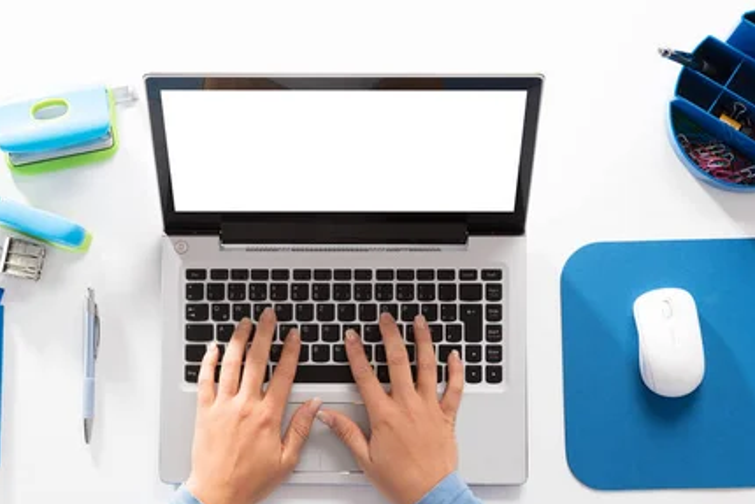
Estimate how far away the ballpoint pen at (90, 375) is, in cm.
84.4
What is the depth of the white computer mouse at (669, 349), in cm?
81.1
